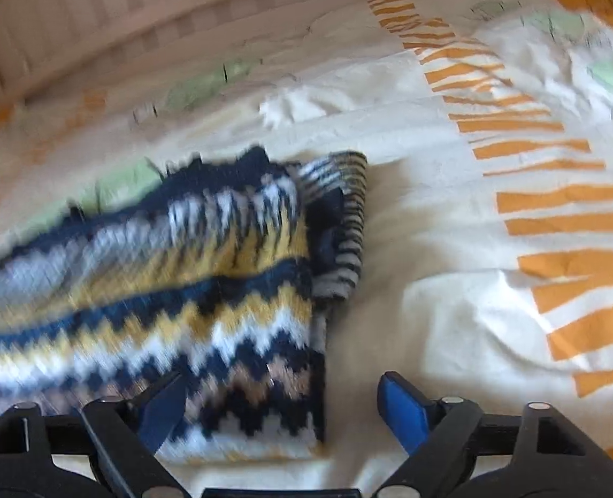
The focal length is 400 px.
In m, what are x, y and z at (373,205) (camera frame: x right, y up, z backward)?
(0.041, 0.027, -0.239)

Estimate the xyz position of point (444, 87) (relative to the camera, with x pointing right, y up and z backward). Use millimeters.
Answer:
(145, 171, -377)

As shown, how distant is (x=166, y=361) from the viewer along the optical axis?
6.44 inches

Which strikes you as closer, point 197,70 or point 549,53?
point 549,53

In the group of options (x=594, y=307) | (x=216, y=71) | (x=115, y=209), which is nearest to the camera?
(x=594, y=307)

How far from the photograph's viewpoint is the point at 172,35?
101.3 cm

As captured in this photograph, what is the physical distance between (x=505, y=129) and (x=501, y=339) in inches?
8.19

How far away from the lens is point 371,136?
1.046 feet

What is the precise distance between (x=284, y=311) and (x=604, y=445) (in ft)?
0.443

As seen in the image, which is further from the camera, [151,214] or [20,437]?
[151,214]

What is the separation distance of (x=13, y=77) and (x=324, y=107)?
4.415 ft

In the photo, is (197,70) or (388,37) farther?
(197,70)

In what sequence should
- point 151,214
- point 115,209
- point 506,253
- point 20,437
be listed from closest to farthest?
point 20,437 → point 506,253 → point 151,214 → point 115,209

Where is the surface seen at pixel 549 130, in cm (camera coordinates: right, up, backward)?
(19.7, 9.9, -27.0)

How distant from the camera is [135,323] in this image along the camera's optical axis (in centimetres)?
18.4

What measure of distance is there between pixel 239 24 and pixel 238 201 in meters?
0.958

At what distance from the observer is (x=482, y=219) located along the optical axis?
20.5cm

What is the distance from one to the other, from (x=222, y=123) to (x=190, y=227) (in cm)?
26.3

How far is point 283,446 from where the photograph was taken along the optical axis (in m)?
0.125

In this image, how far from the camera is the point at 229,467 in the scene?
126 millimetres

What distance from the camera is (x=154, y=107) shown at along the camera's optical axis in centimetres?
72.0

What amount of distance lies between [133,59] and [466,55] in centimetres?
103.4

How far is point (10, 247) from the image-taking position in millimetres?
356
